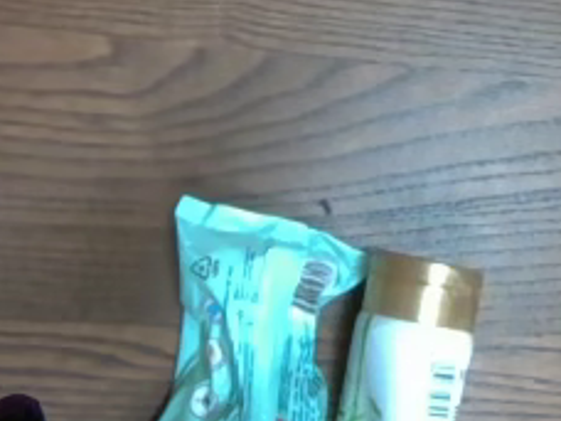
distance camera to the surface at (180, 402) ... 0.336 metres
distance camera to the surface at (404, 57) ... 0.361 metres
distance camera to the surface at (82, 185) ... 0.362 metres
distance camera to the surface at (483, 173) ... 0.358 metres
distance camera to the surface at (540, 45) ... 0.360 metres
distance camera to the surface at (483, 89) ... 0.359 metres
